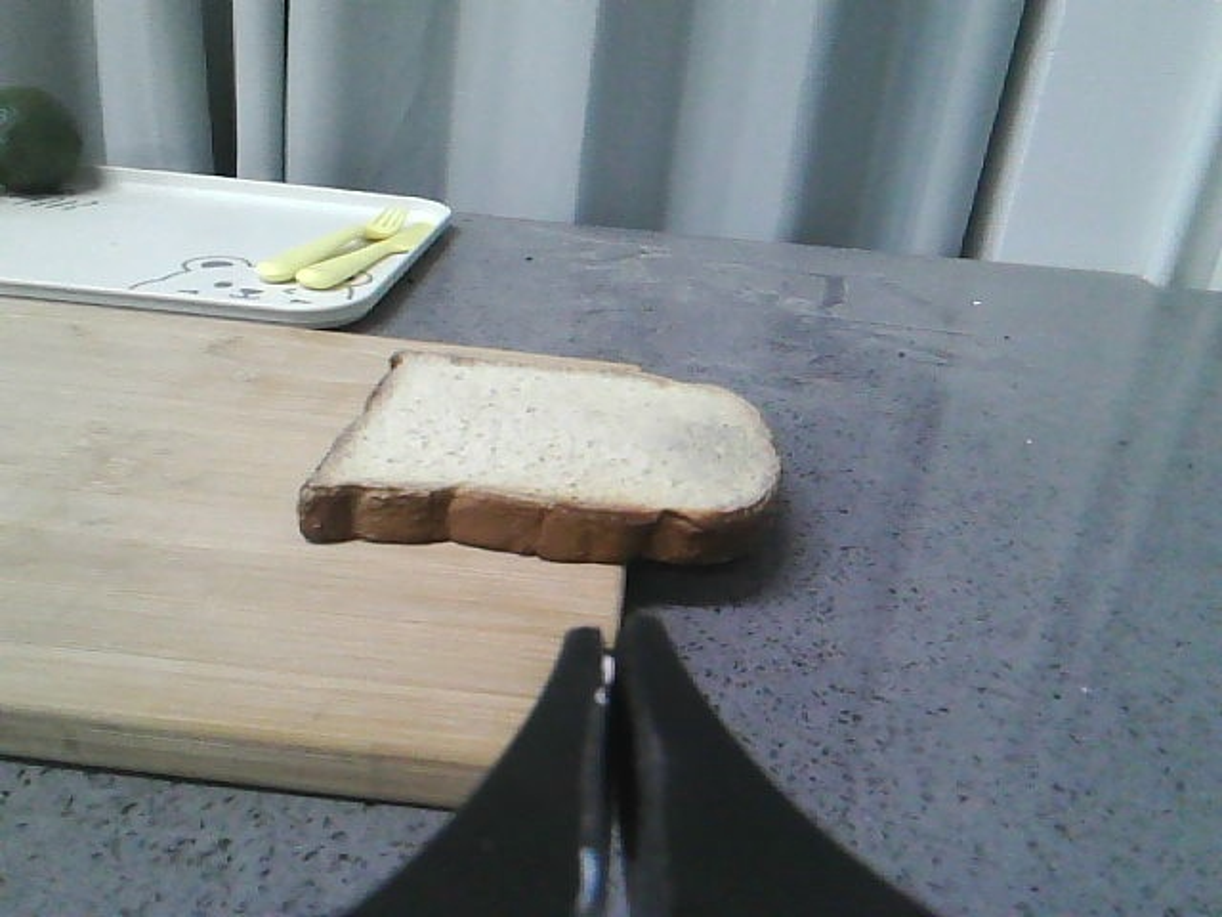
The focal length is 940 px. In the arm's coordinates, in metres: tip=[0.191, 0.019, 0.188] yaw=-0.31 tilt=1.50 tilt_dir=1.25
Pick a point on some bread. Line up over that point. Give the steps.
Bread: at (556, 449)
Where the gripper would land: below the picture
Error right in the picture: about -0.017 m
Error up in the picture: about 0.173 m
Picture right, in the arm's axes = (cos(yaw), sin(yaw)) = (cos(-0.31), sin(-0.31)) = (0.952, -0.305)
Picture up, in the arm's axes = (-sin(yaw), cos(yaw)) = (0.305, 0.952)
Move = error right * picture right + error up * picture up = -0.017 * (0.952, -0.305) + 0.173 * (0.305, 0.952) = (0.037, 0.170) m
Target = tip + move = (0.191, 0.019) + (0.037, 0.170) = (0.228, 0.189) m
Distance to move = sqrt(0.037^2 + 0.170^2) = 0.174 m
Already lined up (within 0.02 m)? 0.174 >= 0.02, so no
